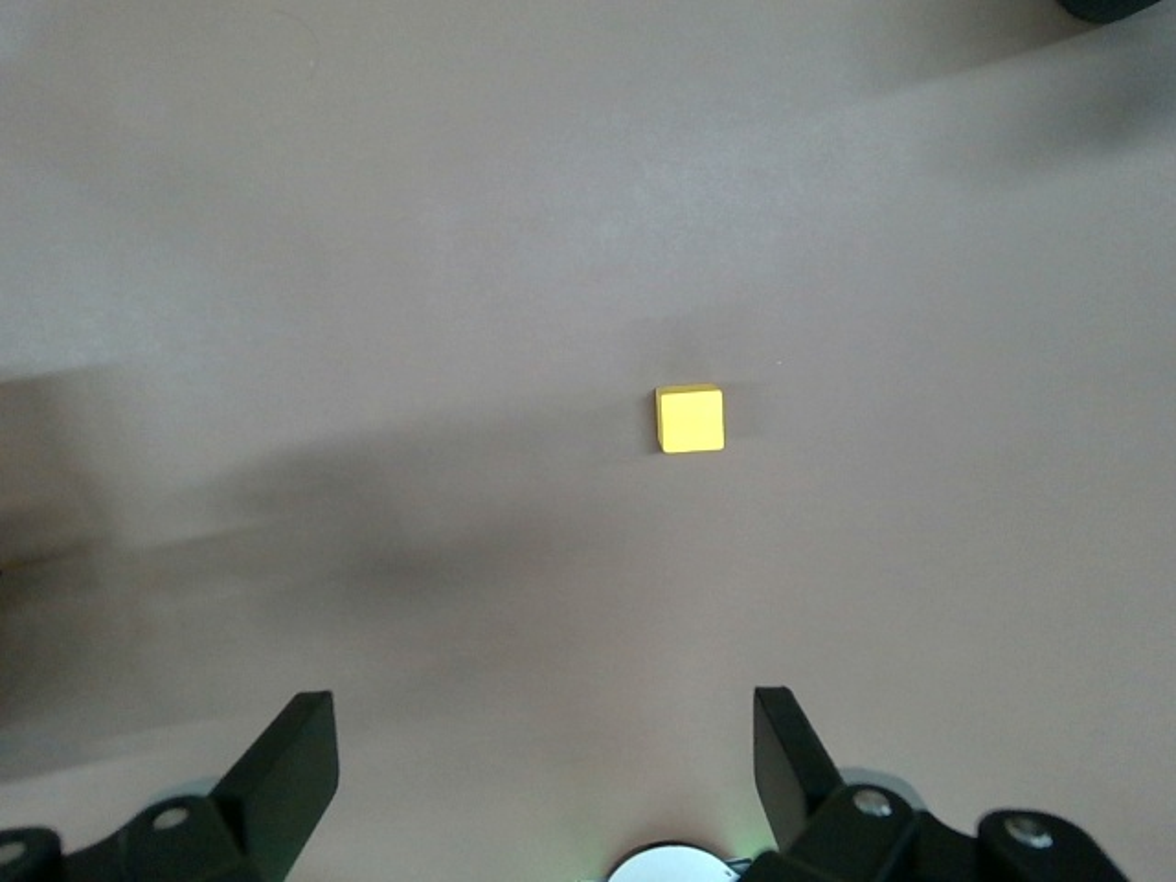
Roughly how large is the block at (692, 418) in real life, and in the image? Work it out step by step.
Actual size ≈ 5.7 cm
Opposite edges: (655, 418), (724, 418)
Size in pixels = 724 − 655 = 69 px
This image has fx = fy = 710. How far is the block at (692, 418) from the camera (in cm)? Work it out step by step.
Depth = focal length × actual size / size in pixels = 710 × 5.7 / 69 = 58.7 cm
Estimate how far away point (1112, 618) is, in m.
0.66
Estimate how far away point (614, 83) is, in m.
0.57
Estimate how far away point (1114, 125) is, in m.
0.57
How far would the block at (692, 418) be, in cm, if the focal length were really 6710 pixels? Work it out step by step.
Depth = focal length × actual size / size in pixels = 6710 × 5.7 / 69 = 554.3 cm
